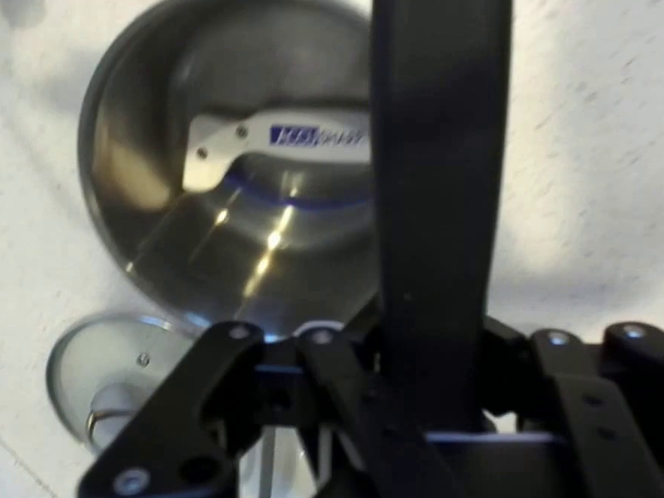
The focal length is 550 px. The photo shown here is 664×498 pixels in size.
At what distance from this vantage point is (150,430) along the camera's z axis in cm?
9.3

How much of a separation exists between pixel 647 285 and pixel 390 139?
0.321 m

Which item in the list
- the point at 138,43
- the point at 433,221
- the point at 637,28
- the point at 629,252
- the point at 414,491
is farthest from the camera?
the point at 629,252

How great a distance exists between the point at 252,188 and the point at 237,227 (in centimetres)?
2.9

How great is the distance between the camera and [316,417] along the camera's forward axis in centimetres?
11.8

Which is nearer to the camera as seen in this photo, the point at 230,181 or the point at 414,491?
the point at 414,491

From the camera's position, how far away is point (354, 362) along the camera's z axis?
11.2 centimetres

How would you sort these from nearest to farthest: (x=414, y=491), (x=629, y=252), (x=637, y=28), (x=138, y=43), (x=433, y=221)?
(x=414, y=491) → (x=433, y=221) → (x=138, y=43) → (x=637, y=28) → (x=629, y=252)

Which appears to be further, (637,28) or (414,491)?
(637,28)

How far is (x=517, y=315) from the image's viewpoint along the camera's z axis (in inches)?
15.16

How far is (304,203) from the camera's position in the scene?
0.366m

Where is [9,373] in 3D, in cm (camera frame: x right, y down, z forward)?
(-28.2, 10.9, 46.6)

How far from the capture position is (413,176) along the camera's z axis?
0.110 metres

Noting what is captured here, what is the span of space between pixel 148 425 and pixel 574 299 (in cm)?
34.0

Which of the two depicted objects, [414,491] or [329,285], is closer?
[414,491]

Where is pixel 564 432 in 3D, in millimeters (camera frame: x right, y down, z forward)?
(37, 29, 90)

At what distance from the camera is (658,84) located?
31.0cm

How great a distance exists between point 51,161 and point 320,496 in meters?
0.360

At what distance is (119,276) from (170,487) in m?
0.355

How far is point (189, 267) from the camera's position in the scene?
35.4 centimetres

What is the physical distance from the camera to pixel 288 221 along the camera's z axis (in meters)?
0.371

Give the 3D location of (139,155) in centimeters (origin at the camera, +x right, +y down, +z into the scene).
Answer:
(-11.4, -5.5, 31.9)

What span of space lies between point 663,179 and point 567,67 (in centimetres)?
8.9
